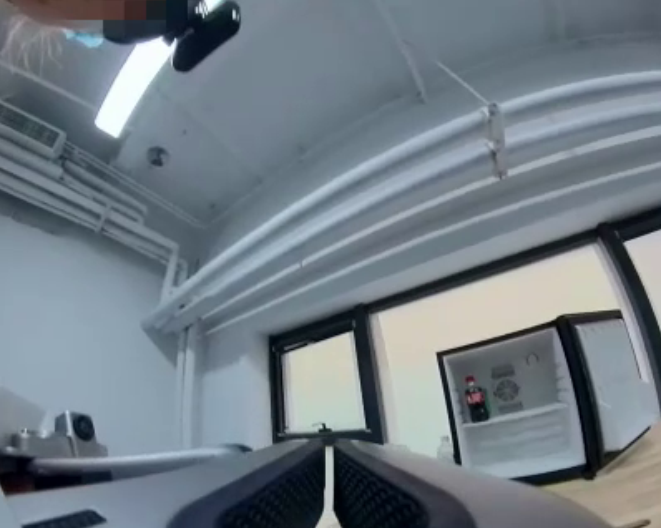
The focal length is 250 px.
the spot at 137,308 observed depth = 2.1 m.
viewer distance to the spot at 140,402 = 1.7 m.
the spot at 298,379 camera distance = 1.9 m.
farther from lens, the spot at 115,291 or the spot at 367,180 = The spot at 115,291.
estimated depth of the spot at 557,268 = 1.2 m.
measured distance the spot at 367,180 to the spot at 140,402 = 2.5 m.
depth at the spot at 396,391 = 1.4 m.
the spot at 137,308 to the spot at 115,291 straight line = 0.3 m.
